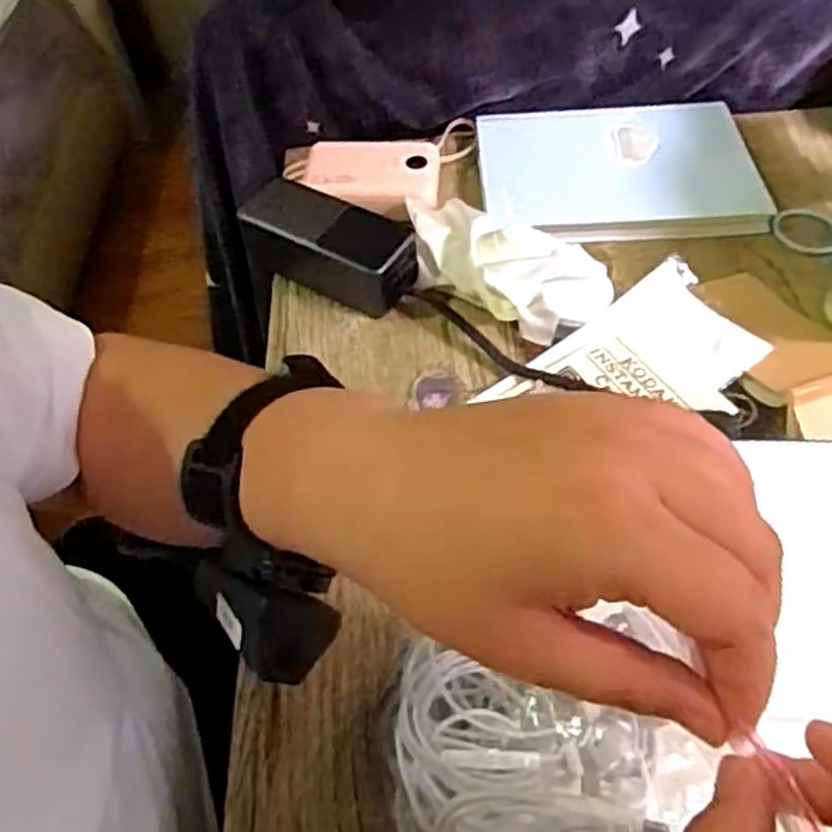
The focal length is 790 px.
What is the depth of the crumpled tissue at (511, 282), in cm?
57.2
